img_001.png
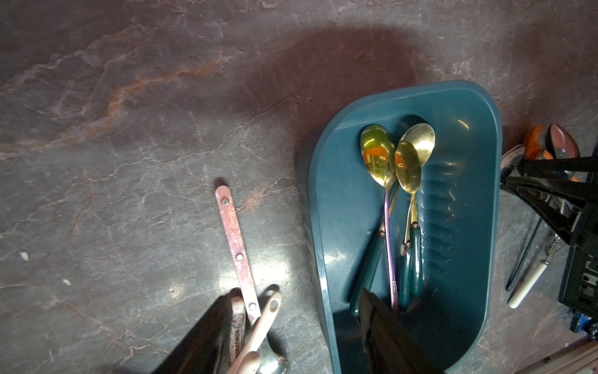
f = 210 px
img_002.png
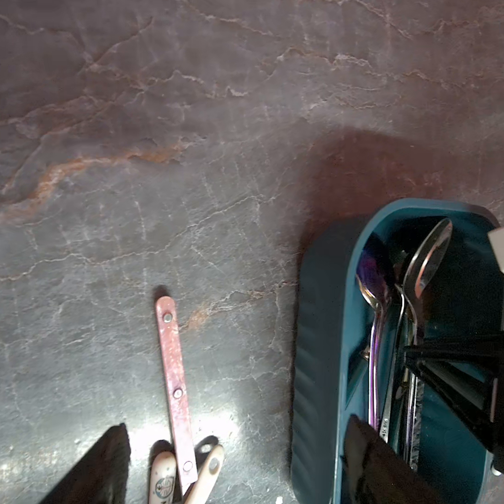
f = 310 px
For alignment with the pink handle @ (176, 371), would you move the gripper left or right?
Left
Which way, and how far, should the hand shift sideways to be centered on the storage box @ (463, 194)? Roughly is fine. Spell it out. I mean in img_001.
One hundred sixty millimetres to the right
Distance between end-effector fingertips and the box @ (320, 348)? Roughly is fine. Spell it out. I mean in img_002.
One hundred thirteen millimetres
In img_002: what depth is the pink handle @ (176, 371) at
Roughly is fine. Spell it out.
One hundred ninety-two millimetres
